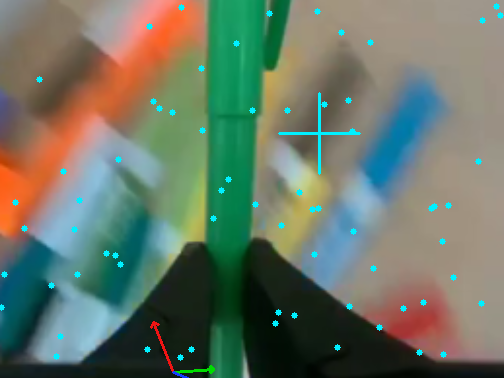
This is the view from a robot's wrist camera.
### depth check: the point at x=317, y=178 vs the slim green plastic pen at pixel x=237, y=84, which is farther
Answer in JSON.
{"estimate": "point at x=317, y=178"}

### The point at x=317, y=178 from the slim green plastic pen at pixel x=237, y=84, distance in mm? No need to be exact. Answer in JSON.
{"estimate_mm": 120}

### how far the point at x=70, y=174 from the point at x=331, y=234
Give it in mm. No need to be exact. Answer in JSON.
{"estimate_mm": 111}

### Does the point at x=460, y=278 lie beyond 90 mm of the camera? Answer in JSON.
{"estimate": true}

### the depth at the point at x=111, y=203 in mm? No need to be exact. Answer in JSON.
{"estimate_mm": 199}

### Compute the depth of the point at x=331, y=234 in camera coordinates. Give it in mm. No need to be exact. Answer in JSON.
{"estimate_mm": 202}

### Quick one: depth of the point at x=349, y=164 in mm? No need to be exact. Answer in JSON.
{"estimate_mm": 208}

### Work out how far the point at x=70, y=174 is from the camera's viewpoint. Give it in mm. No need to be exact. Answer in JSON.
{"estimate_mm": 201}

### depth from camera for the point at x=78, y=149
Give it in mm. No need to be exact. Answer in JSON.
{"estimate_mm": 203}

